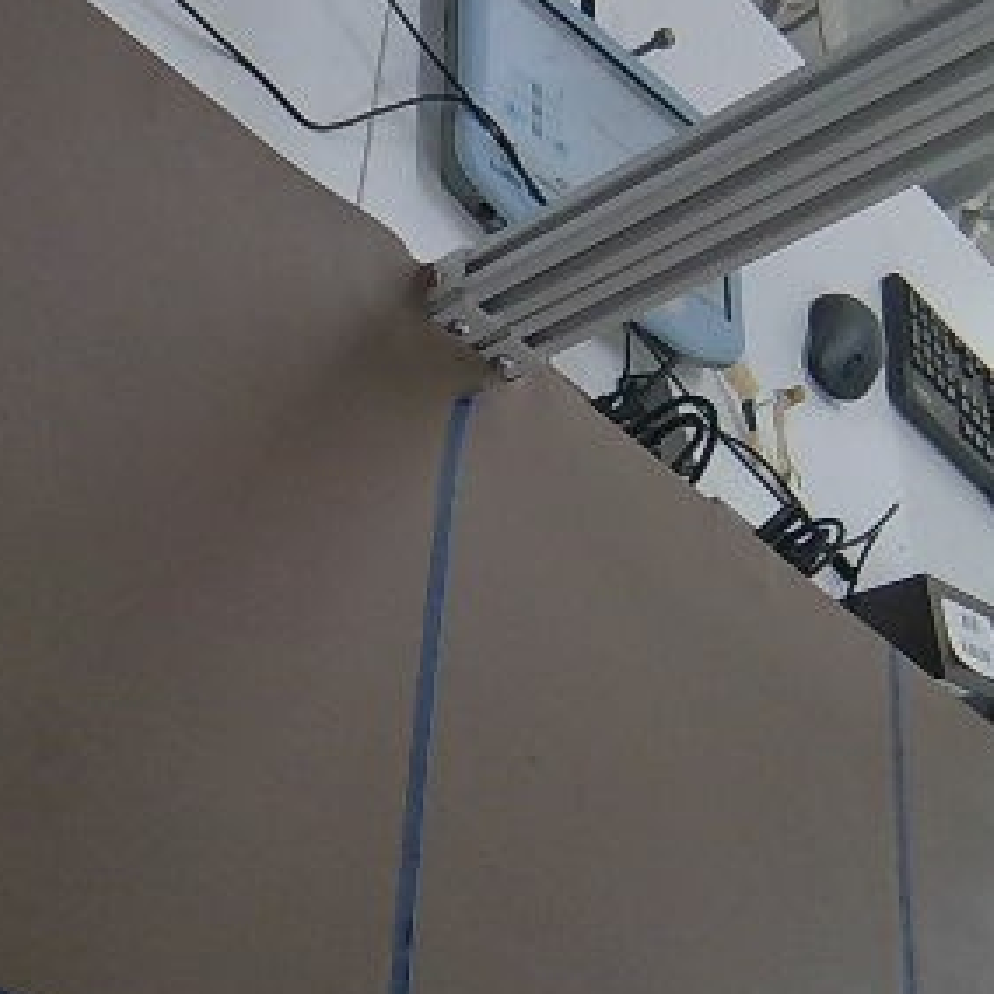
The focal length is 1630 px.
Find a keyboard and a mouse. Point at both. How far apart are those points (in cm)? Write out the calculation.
Keyboard: at (943, 383), depth ≈ 142.2 cm
Mouse: at (841, 323), depth ≈ 129.4 cm
Difference in the image plane ≈ 13.9 cm
Depth difference = 142.2 - 129.4 = 12.8 cm
Distance = √(difference in the image plane² + depth difference²) = √(13.9² + 12.8²) = 18.9 cm
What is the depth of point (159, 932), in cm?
55.2
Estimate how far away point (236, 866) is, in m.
0.584
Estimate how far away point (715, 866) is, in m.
0.797
